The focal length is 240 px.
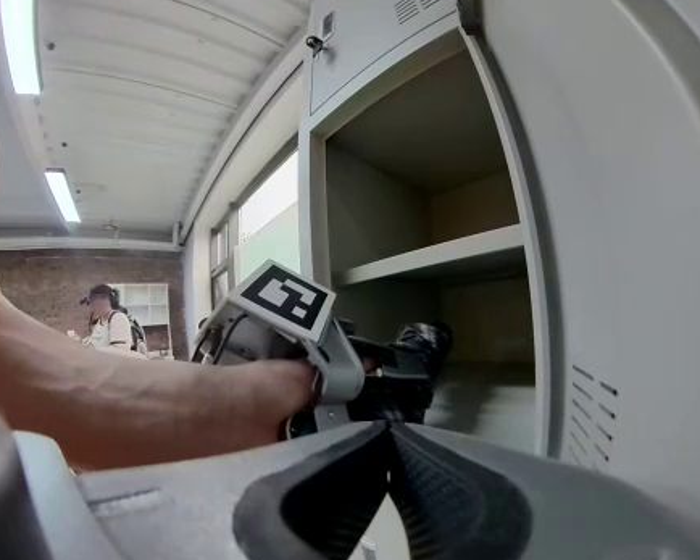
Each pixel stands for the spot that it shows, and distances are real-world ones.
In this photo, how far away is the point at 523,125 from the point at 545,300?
0.428 ft

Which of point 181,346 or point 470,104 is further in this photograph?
point 181,346

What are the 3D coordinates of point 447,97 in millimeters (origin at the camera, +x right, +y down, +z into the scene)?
(123, -250, 276)

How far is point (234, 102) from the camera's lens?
181.1 cm

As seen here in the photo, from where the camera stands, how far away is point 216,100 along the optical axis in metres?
1.748

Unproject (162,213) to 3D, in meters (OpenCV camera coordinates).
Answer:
(-2.928, -1.062, 3.362)

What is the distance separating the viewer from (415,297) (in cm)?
50.5

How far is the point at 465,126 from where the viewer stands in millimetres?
338

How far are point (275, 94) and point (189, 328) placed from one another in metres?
3.407

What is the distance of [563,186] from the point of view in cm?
10.9

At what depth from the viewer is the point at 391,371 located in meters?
0.183

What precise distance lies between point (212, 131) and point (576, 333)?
9.467 ft

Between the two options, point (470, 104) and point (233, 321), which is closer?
point (233, 321)

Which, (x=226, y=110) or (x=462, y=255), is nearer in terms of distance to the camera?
(x=462, y=255)

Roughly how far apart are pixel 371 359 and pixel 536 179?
183 millimetres

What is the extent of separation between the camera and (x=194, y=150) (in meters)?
2.292

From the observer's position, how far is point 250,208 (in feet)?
8.567
